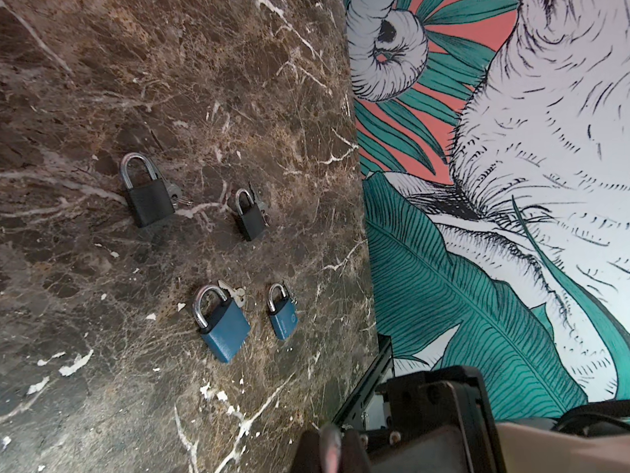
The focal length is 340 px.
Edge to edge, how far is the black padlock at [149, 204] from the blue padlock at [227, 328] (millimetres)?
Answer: 65
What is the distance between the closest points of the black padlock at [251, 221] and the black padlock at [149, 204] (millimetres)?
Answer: 85
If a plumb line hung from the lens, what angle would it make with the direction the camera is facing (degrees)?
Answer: 60
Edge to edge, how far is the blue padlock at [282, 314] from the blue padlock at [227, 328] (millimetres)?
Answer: 55
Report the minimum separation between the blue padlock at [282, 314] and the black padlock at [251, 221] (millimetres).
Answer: 67
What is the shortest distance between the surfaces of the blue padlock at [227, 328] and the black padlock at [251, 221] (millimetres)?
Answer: 63
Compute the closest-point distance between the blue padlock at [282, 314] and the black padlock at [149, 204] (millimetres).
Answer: 153
